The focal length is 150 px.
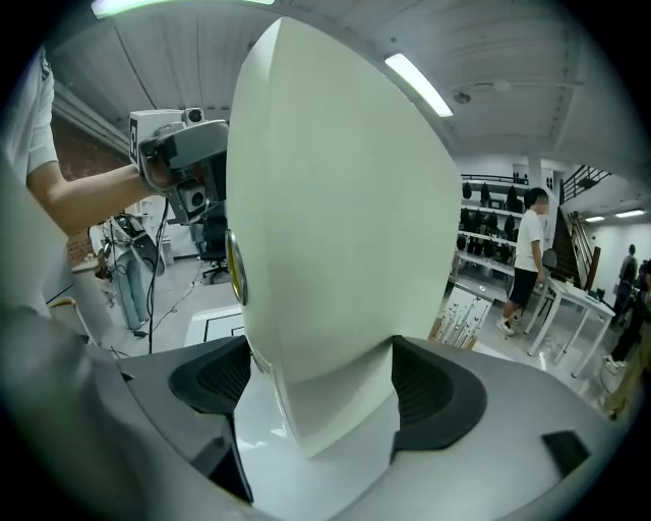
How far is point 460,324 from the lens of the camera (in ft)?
0.81

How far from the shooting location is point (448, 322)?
270 millimetres
